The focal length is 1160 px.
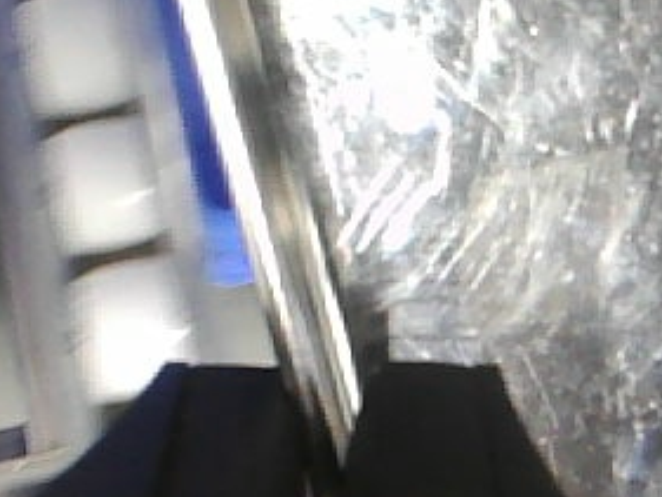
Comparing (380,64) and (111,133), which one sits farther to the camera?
(111,133)

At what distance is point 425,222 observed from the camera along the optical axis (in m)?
0.163

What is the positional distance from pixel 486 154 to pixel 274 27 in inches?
1.38

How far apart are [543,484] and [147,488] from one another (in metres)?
0.030

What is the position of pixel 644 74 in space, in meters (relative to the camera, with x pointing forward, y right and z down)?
(0.171, 0.046, -0.026)

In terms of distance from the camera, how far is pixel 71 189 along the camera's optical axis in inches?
10.73

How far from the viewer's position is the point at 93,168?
273mm

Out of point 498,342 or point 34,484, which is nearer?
point 498,342

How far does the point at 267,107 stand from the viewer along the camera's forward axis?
0.512ft

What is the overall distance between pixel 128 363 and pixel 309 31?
12.9cm

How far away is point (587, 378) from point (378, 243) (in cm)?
3.7

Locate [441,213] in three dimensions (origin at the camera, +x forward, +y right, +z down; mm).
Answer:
(164, 15, -5)

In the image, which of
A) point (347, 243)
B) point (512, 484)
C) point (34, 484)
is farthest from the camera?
point (34, 484)

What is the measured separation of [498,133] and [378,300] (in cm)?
3.0

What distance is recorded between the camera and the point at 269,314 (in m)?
0.125

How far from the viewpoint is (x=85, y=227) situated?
0.897ft

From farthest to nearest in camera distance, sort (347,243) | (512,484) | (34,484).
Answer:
1. (34,484)
2. (347,243)
3. (512,484)

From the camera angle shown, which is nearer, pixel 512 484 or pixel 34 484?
pixel 512 484

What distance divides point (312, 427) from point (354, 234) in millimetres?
53

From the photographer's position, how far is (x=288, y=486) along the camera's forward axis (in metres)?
0.096

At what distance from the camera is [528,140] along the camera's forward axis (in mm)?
168

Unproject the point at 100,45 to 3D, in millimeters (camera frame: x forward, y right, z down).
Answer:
(284, -57, -50)

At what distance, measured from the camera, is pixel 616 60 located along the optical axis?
0.170 metres
